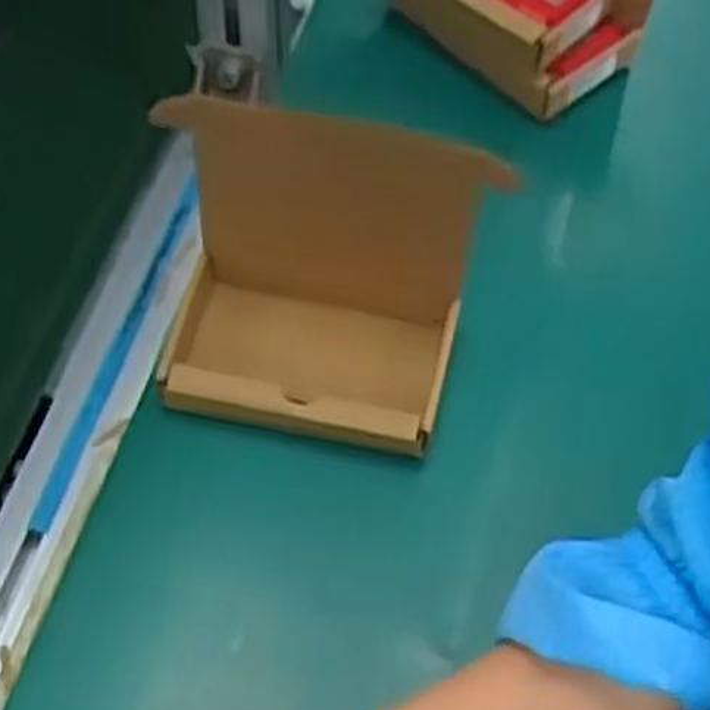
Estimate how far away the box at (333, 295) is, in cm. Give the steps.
Edge pixels: (199, 185), (516, 185)
Real size ≈ 14.6 cm
Size in the image = 516 - 199 = 317 px
Focal length ≈ 1150 px
Distance = focal length * real size / size in the image = 1150 * 14.6 / 317 = 53.0 cm
